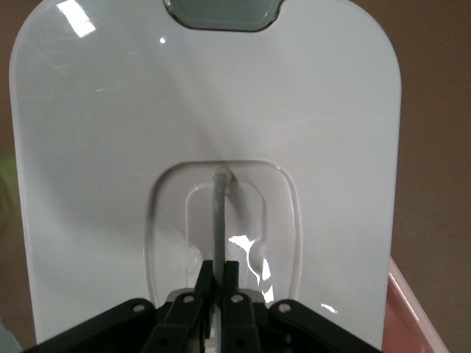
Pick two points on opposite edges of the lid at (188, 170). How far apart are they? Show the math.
True size ≈ 22.9 cm
Opposite edges: (17, 168), (395, 174)
Size in pixels = √((395 - 17)² + (174 - 168)²) = 378 px
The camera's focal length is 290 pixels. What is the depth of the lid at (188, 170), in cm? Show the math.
Distance from the camera = focal length × true size / size in pixels = 290 × 22.9 / 378 = 17.6 cm
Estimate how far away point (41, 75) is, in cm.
15.9
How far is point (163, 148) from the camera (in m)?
0.18
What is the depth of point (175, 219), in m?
0.19
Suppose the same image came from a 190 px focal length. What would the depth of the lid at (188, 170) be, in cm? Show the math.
Distance from the camera = focal length × true size / size in pixels = 190 × 22.9 / 378 = 11.5 cm
